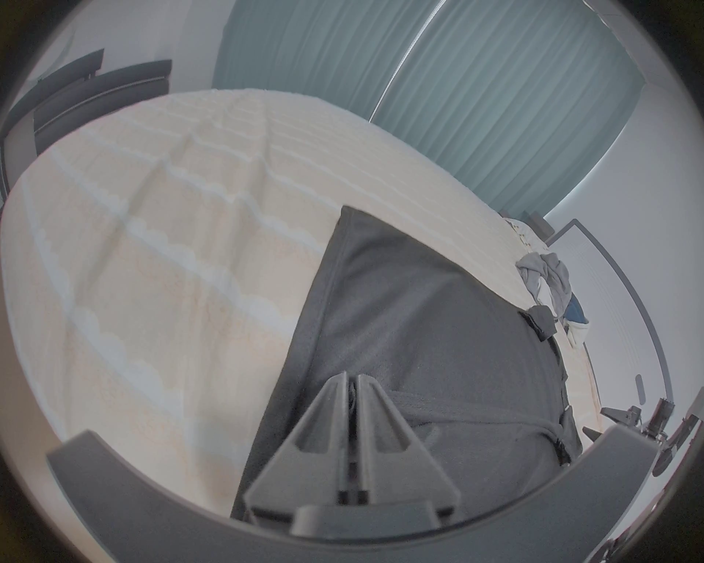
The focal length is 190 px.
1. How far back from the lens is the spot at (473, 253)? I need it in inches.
It's 13.2in away.
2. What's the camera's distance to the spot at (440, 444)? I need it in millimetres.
Approximately 100mm.
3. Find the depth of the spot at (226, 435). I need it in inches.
Looks like 2.7in.
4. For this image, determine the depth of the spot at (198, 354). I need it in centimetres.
Somewhere near 8.2cm.
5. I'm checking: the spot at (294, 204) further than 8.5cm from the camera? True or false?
true
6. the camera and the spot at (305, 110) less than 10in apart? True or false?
false
